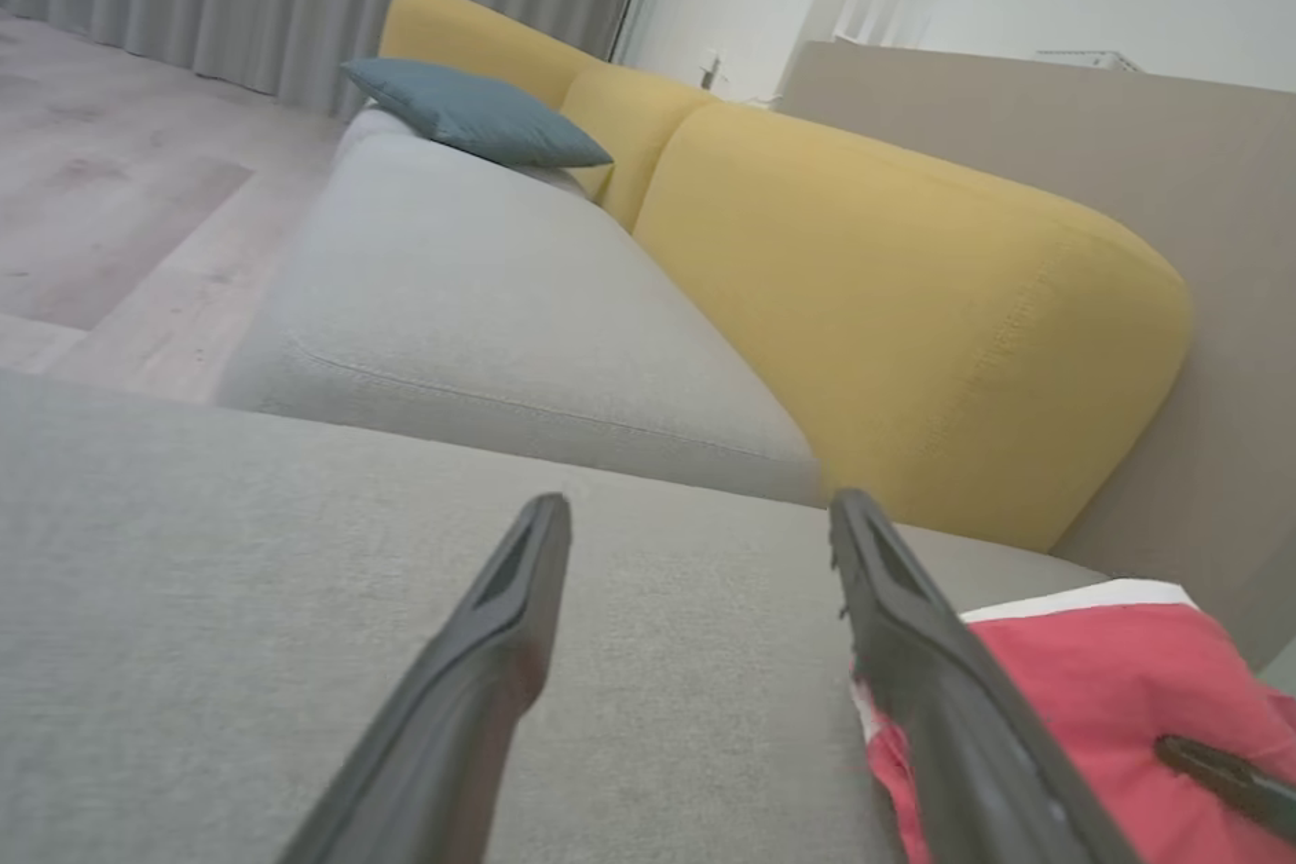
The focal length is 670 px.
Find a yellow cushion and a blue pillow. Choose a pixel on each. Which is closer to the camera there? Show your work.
Yellow cushion: at (948, 312), depth: about 68.4 cm
Blue pillow: at (471, 113), depth: about 143.8 cm
Comparison: 68.4 < 143.8
Closer: yellow cushion
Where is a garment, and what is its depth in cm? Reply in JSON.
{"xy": [1126, 667], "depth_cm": 26.1}
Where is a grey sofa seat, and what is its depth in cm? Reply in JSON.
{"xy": [471, 324], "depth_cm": 59.7}
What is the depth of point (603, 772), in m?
0.231
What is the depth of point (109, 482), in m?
0.266
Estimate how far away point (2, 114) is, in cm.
155.3
